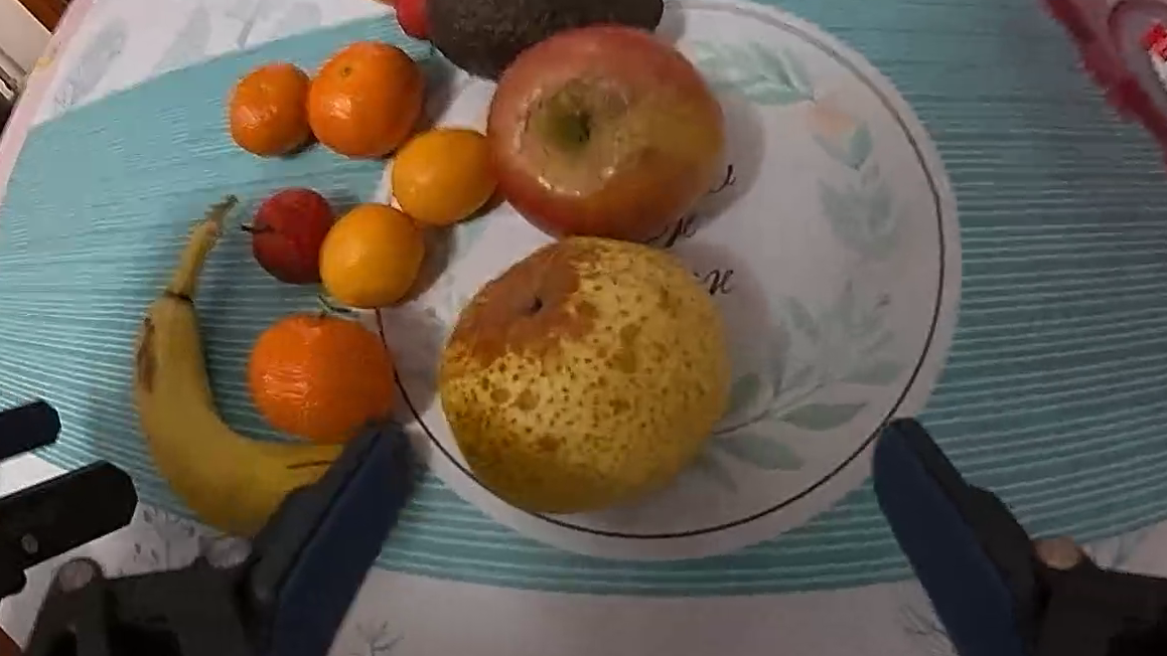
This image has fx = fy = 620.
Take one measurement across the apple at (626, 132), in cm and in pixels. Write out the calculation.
True size ~ 6.5 cm
Opposite edges: (488, 123), (724, 139)
Apparent size = sqrt((724 - 488)**2 + (139 - 123)**2) = 237 px
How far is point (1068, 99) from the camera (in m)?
0.199
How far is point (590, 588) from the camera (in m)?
0.158
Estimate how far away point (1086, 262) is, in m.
0.174
